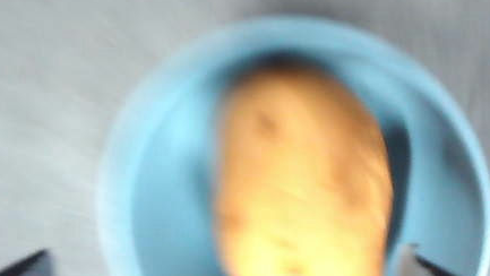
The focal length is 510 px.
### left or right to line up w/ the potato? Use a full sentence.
The side of the gripper that the potato is on is the right.

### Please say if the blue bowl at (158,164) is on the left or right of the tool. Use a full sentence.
To center on the blue bowl, the arm must translate left.

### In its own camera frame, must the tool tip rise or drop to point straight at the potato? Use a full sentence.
In the camera picture, the vertical way to aim at the potato is up.

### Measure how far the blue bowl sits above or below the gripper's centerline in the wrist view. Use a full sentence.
Relative to where the jaws point in the wrist view, the blue bowl is 0.4 centimetres up.

